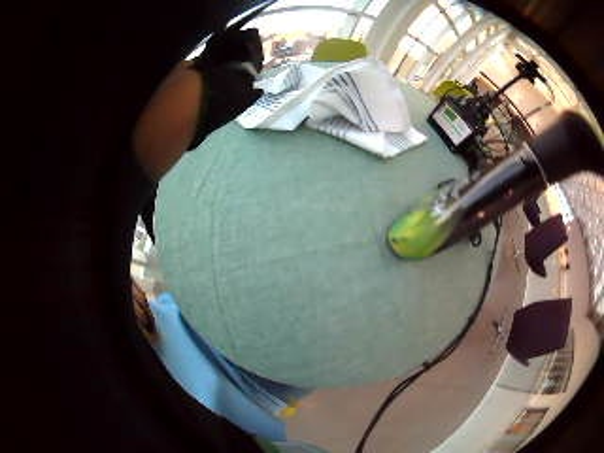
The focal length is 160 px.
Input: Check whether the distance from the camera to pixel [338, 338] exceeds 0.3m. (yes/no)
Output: No.
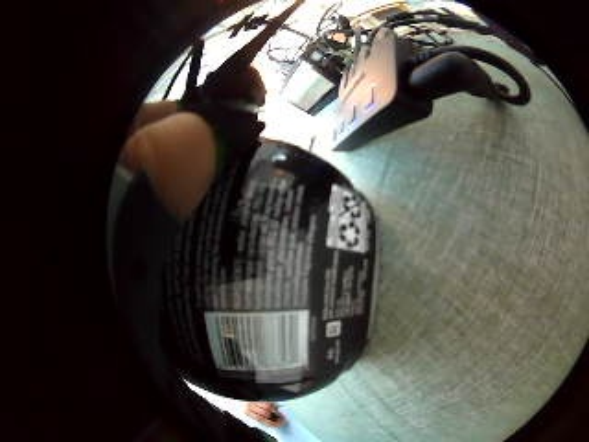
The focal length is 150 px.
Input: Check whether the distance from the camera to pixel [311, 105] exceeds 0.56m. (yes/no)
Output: No.
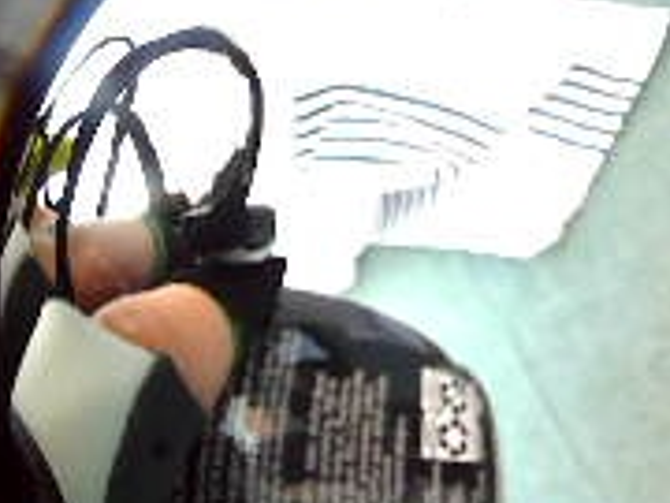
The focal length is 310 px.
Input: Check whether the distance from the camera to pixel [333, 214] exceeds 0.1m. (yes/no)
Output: Yes.
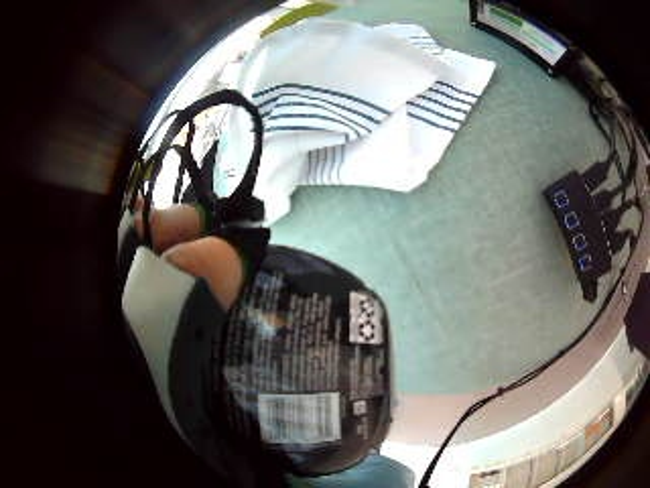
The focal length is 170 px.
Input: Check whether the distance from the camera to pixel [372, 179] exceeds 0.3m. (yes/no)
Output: No.
